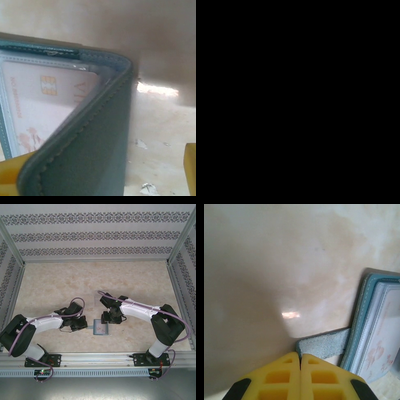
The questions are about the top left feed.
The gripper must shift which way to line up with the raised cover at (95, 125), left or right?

left

